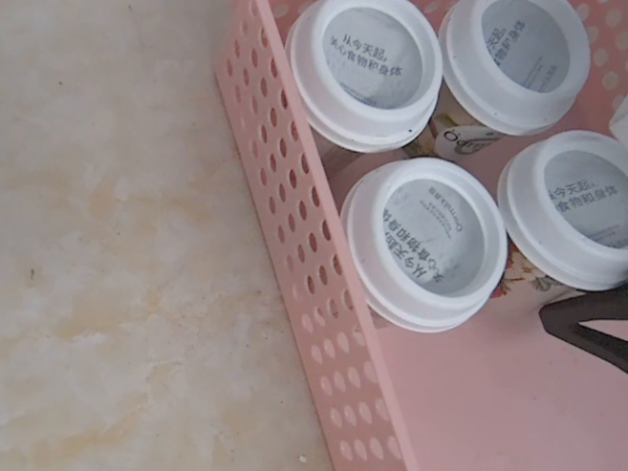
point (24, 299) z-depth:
0.279 m
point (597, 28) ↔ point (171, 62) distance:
0.250 m
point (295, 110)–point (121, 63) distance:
0.119 m
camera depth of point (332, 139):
0.321 m
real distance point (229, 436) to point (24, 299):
0.116 m
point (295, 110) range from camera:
0.276 m
